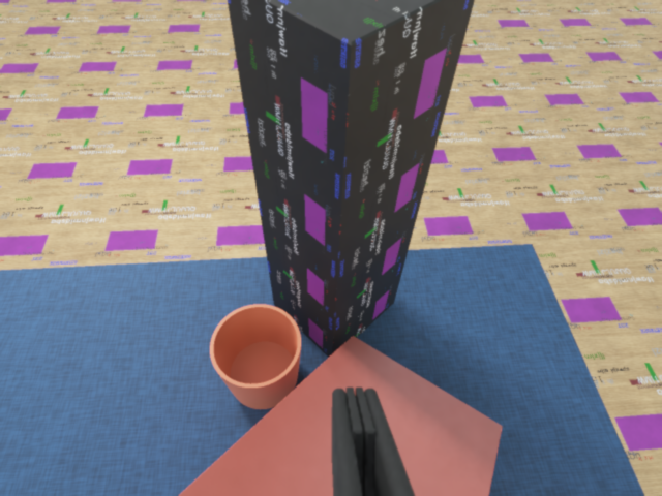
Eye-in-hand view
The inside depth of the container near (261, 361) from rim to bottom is 48 mm.
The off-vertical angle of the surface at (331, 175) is 0°.
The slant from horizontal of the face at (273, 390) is 86°.
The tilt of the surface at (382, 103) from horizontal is 90°.
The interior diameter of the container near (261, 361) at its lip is 56 mm.
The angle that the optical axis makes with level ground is 52°.
